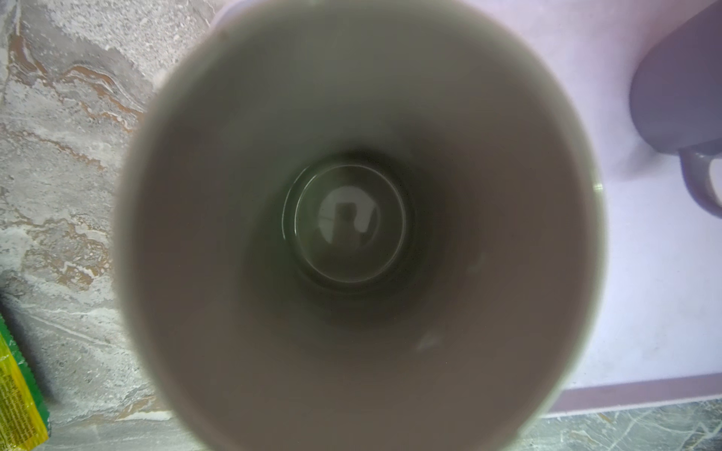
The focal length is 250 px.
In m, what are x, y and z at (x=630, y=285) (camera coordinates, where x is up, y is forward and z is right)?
(-0.042, 0.176, 0.189)

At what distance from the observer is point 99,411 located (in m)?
0.188

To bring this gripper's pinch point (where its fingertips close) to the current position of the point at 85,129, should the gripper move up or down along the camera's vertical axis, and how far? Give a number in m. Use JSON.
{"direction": "up", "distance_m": 0.109}

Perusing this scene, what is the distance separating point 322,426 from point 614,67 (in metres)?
0.245

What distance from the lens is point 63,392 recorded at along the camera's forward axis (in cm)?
18.6

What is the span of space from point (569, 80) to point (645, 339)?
0.177 meters

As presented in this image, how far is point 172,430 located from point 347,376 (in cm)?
20.2

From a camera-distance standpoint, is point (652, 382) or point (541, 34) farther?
point (652, 382)

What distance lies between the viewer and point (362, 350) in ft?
0.295

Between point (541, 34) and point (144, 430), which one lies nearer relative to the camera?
point (541, 34)

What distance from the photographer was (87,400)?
187mm

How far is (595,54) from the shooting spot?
6.38 inches

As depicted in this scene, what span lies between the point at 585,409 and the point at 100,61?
39.2cm

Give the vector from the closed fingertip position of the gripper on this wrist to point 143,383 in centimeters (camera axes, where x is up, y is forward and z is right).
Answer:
(-6.1, 9.2, -15.7)

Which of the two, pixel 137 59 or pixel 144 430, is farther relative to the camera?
pixel 144 430

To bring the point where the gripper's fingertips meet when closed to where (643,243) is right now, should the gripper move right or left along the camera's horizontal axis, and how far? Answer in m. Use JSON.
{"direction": "right", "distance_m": 0.196}

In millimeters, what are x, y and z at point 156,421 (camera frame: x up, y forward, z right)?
(-139, 188, -150)

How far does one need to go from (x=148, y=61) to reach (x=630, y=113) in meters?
0.317

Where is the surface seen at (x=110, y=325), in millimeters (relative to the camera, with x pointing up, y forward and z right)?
(-70, 182, -178)

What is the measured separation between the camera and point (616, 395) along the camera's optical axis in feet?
0.583

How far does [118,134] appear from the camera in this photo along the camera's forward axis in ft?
0.557

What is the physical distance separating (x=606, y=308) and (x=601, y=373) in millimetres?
45

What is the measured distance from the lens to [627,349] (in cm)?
18.0

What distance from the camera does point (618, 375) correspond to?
0.596ft

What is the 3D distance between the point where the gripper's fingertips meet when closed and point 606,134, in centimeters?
20.8
